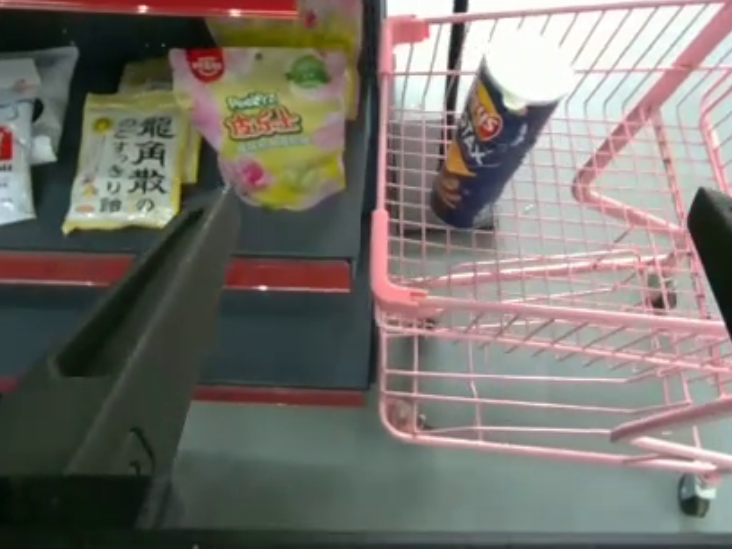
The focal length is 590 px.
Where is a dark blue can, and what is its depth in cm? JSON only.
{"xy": [522, 81], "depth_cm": 42.7}
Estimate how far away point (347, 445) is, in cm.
104.9
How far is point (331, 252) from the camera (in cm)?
67.8
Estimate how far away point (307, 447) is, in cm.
104.5
